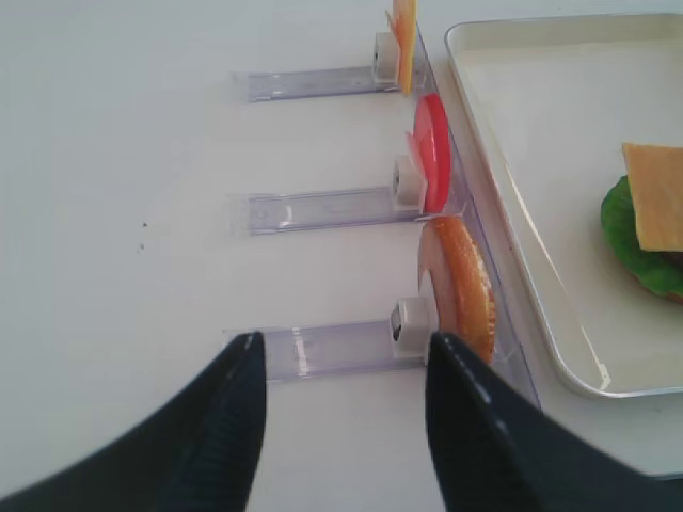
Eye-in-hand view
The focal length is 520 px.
<question>Is the tray located at (555, 341) nearer the camera than the desk located at (118, 161), or is it the reverse? Use a full sentence.</question>
<answer>Of the tray located at (555, 341) and the desk located at (118, 161), the camera is closer to the tray.</answer>
<question>Which one's further back, the tomato slice located at (431, 164) or the spot at (432, 305)? Use a full sentence.</question>
<answer>Of the two, the tomato slice located at (431, 164) and the spot at (432, 305), the farther is the tomato slice located at (431, 164).</answer>
<question>Compute the depth of the spot at (475, 46) in camera coordinates. Use a full sentence.</question>
<answer>From where the picture was taken, the spot at (475, 46) is about 20.2 inches away.</answer>
